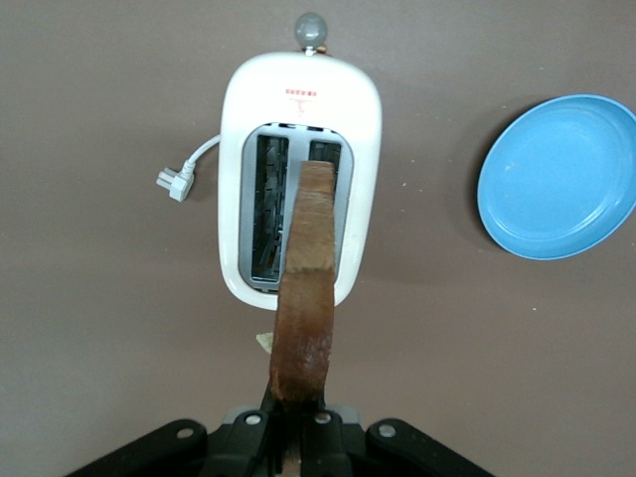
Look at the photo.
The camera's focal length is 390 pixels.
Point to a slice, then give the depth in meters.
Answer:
(306, 288), 0.124 m
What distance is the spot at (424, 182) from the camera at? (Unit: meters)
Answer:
around 0.475 m
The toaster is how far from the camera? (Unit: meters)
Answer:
around 0.301 m
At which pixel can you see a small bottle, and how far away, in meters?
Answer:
not in this picture
